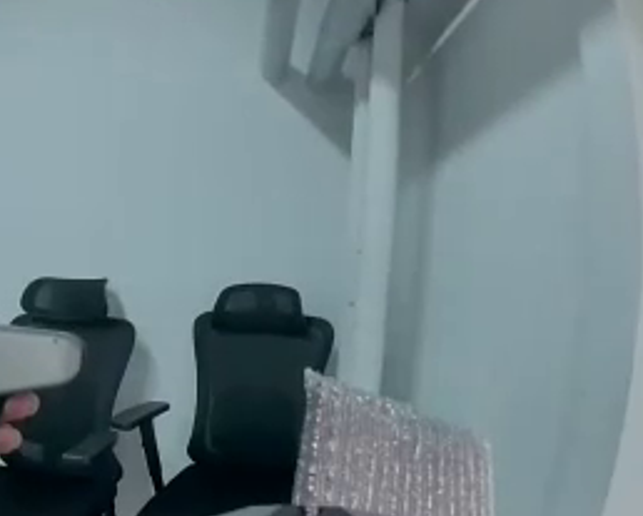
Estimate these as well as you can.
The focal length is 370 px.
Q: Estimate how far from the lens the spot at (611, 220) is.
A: Somewhere near 1.6 ft.
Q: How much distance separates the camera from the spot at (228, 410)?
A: That's 4.1 ft.
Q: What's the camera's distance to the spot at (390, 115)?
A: It's about 3.4 ft away.
